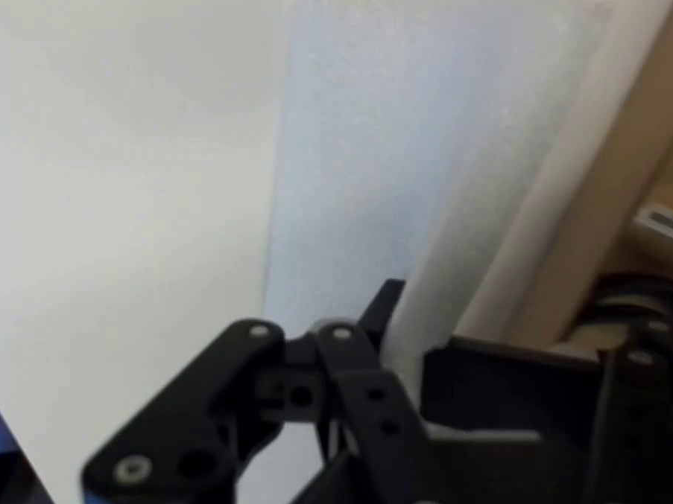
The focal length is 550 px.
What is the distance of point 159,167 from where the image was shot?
0.646 ft

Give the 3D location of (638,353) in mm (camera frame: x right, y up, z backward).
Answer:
(63, -21, -121)

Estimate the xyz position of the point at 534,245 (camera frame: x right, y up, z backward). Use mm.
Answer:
(72, 2, -208)

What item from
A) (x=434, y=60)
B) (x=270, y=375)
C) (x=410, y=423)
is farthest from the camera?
(x=434, y=60)

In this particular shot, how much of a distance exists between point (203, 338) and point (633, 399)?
6.50 inches

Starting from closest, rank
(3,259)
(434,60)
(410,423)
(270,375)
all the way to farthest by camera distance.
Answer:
(410,423) < (270,375) < (434,60) < (3,259)

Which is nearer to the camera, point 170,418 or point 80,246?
point 170,418

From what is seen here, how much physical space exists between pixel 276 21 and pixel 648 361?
0.141 m

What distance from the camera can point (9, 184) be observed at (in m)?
0.202

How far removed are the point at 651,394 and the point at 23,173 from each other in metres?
0.208

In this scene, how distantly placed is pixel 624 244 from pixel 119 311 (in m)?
0.197

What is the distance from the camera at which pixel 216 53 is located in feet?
0.594

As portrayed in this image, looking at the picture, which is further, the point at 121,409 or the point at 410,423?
the point at 121,409

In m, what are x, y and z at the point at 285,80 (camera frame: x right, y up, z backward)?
(-0.017, 0.058, -0.183)

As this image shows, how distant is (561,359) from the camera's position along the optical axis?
5.04 inches

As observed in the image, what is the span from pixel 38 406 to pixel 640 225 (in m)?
0.263

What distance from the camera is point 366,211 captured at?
0.195 meters

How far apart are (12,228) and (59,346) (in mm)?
56

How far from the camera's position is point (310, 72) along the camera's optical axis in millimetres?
181

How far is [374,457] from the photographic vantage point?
0.268 ft

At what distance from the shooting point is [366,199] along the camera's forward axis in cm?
19.4

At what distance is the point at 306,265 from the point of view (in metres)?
0.204
